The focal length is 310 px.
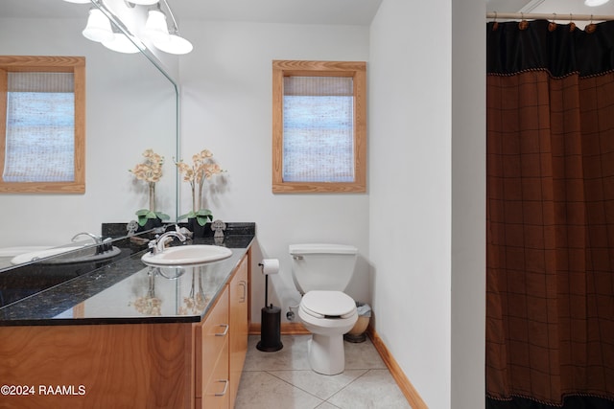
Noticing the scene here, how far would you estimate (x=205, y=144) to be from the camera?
2.58 meters

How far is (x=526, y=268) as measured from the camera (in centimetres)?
150

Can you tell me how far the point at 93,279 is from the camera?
1.25 m

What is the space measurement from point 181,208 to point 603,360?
2.84 metres

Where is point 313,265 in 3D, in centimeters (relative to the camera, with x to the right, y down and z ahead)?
(5, 47, 234)

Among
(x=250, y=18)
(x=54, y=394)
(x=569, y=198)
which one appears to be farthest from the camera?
(x=250, y=18)

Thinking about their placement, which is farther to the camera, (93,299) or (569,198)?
(569,198)

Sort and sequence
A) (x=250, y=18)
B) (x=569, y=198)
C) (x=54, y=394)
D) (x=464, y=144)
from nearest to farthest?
(x=54, y=394)
(x=464, y=144)
(x=569, y=198)
(x=250, y=18)

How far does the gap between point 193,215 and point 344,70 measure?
1746 millimetres

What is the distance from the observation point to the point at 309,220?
2619mm

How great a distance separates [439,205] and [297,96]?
1.74 m

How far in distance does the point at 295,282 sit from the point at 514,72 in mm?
1897

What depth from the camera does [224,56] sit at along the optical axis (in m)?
2.58

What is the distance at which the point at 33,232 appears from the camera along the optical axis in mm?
1070

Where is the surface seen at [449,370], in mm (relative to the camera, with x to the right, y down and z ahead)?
(605, 705, 1296)

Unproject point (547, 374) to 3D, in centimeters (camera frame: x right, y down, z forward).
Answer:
(114, 81, 145)

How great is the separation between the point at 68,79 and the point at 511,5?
2204 mm

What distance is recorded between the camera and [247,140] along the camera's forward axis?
260cm

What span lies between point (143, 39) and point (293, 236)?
176 cm

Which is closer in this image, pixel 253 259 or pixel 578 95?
pixel 578 95

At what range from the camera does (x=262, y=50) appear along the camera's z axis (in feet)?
8.50

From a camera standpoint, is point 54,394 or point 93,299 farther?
point 93,299

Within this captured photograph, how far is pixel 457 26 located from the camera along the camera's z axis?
129 centimetres
